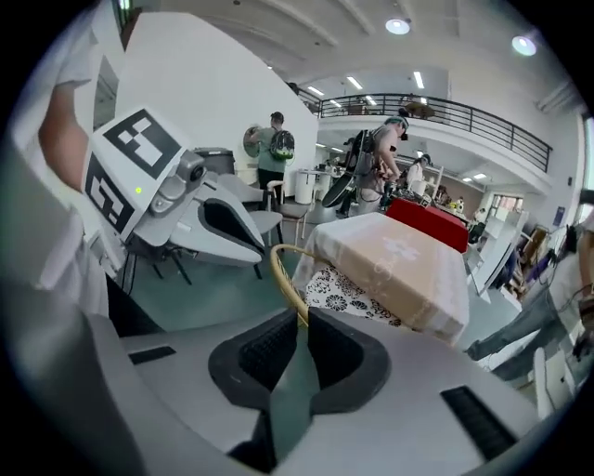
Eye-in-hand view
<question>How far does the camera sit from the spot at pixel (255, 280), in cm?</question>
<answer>112.7cm</answer>
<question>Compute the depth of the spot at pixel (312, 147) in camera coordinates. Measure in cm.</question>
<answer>323.9cm</answer>
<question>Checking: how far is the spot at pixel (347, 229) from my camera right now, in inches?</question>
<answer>24.0in</answer>
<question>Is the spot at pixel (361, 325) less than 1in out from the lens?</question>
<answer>No</answer>
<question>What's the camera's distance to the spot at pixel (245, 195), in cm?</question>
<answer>115.3cm</answer>
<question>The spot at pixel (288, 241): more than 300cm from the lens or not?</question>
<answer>No</answer>
